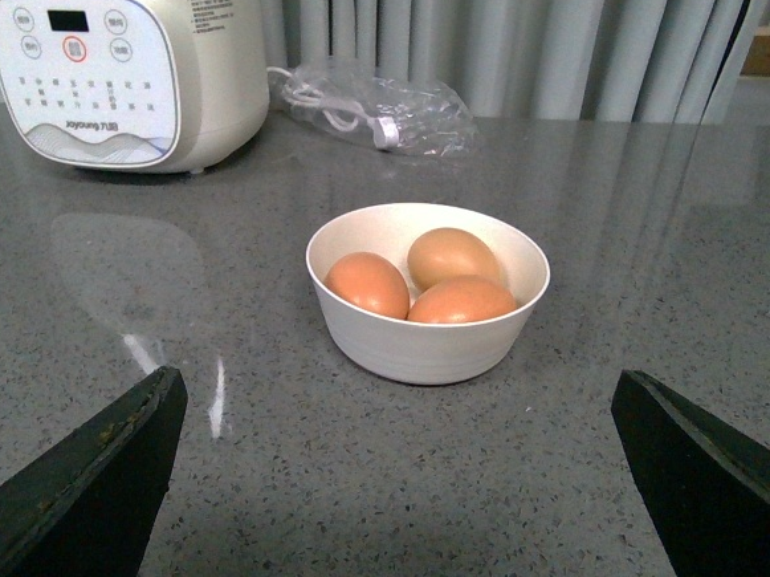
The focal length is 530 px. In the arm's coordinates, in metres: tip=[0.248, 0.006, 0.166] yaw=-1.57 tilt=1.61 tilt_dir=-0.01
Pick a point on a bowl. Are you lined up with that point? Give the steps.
Bowl: pixel (400, 350)
Spot straight below the gripper: below the picture
Gap right in the picture ≈ 0.014 m
Gap up in the picture ≈ 0.107 m
Picture right, in the arm's axes = (cos(yaw), sin(yaw)) = (cos(-1.57), sin(-1.57)) = (0.001, -1.000)
Picture up, in the arm's axes = (-sin(yaw), cos(yaw)) = (1.000, 0.001)
Move = gap right × picture right + gap up × picture up = 0.014 × (0.001, -1.000) + 0.107 × (1.000, 0.001) = (0.107, -0.014) m
Target = tip + move = (0.248, 0.006) + (0.107, -0.014) = (0.355, -0.008) m
Distance to move = √(0.107² + (-0.014)²) = 0.108 m
Lined up (within 0.02 m)? 0.108 ≥ 0.02, so no
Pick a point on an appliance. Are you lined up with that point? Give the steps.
Appliance: pixel (126, 43)
Spot straight below the gripper: below the picture
Gap right in the picture ≈ -0.169 m
Gap up in the picture ≈ 0.341 m
Picture right, in the arm's axes = (cos(yaw), sin(yaw)) = (cos(-1.57), sin(-1.57)) = (0.001, -1.000)
Picture up, in the arm's axes = (-sin(yaw), cos(yaw)) = (1.000, 0.001)
Move = gap right × picture right + gap up × picture up = -0.169 × (0.001, -1.000) + 0.341 × (1.000, 0.001) = (0.341, 0.169) m
Target = tip + move = (0.248, 0.006) + (0.341, 0.169) = (0.589, 0.175) m
Distance to move = √(0.341² + 0.169²) = 0.381 m
Lined up (within 0.02 m)? 0.381 ≥ 0.02, so no
